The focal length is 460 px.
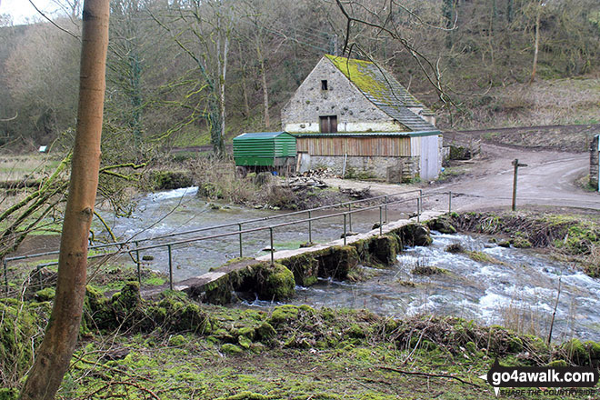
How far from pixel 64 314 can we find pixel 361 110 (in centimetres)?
2417

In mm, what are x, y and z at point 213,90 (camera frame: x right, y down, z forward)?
(-5249, -6623, 27953)

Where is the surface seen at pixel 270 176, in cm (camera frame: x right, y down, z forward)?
(-153, -120, 2389)

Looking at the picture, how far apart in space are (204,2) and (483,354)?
2897cm

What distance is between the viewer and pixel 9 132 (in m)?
33.0

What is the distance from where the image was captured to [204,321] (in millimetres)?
5758

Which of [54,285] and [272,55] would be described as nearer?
[54,285]

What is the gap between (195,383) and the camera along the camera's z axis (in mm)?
4160

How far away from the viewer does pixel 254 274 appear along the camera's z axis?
9.07m

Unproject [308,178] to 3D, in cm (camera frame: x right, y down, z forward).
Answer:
(45, -111, 2408)

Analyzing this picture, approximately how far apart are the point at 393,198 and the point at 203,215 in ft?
26.8

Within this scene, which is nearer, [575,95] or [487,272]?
[487,272]

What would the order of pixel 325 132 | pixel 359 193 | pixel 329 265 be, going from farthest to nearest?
1. pixel 325 132
2. pixel 359 193
3. pixel 329 265

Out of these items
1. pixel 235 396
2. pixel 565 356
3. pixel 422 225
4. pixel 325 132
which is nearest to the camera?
pixel 235 396

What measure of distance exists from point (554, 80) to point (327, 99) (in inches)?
934

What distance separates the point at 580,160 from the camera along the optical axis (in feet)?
82.0

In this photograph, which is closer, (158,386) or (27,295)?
(158,386)

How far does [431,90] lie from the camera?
41.0m

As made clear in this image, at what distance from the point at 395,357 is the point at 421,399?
1192 millimetres

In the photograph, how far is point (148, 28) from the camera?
85.8 ft

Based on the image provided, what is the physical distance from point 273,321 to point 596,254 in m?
8.85

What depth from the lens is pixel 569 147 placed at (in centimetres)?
2788

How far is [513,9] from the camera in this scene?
43.7m
